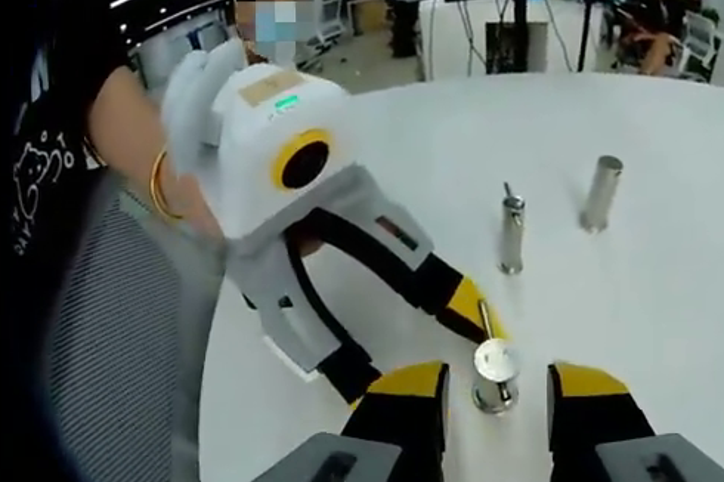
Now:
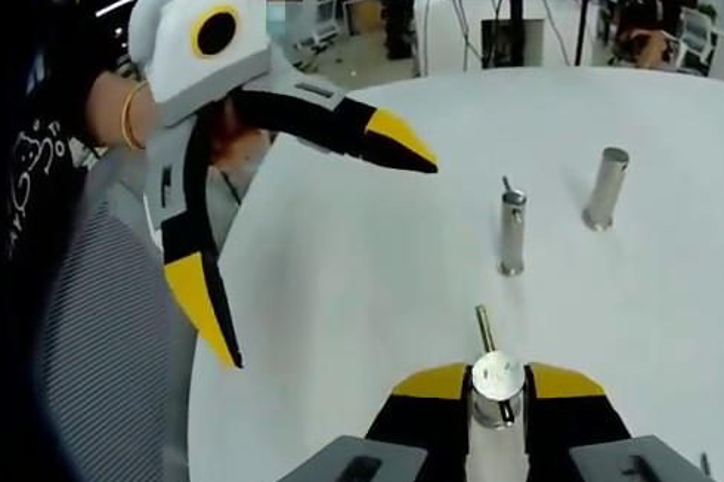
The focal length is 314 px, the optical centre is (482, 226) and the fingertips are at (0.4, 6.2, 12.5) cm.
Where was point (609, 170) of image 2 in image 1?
[604, 177]
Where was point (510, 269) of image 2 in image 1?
[510, 268]
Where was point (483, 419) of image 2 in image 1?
[484, 405]
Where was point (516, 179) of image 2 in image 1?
[516, 184]
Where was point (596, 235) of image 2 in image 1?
[591, 237]
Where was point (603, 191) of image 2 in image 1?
[598, 196]
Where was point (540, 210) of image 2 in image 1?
[538, 213]
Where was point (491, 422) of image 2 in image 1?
[490, 408]
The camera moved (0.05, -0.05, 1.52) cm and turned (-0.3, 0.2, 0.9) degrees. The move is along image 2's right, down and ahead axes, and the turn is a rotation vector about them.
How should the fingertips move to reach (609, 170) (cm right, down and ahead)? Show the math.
Same point in image 1: (604, 177)
Lens distortion: small
Without the rotation = (604, 177) rotated by (0.3, -0.2, -0.9) degrees = (602, 173)
Parallax in x = 602 - 609 = -7 px, too small to triangulate
Depth by eye ≈ 19.9 cm
Right of the camera ≈ 8.7 cm
Down from the camera ≈ -3.8 cm
From the fingertips = (right, down, depth) - fingertips = (8.7, -3.8, 19.9) - (0.4, 6.2, 12.5) = (8.3, -10.0, 7.4) cm
If I closed now, would that point be between the fingertips? no
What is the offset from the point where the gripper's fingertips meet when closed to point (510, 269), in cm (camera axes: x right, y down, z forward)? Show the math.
Same point in image 1: (510, 268)
Lens distortion: small
Without the rotation = (510, 268) rotated by (0.3, -0.2, -0.9) degrees = (510, 266)
Parallax in y = 266 - 269 = -3 px, too small to triangulate
Depth by eye ≈ 20.4 cm
Right of the camera = (x - centre x) * depth / focal length = (510 - 482) * 20.4 / 314 = 1.8 cm
Down from the camera = (y - centre y) * depth / focal length = (269 - 226) * 20.4 / 314 = 2.8 cm
From the fingertips = (right, down, depth) - fingertips = (1.8, 2.8, 20.4) - (0.4, 6.2, 12.5) = (1.4, -3.4, 7.9) cm
If I closed now, would that point be between the fingertips? no
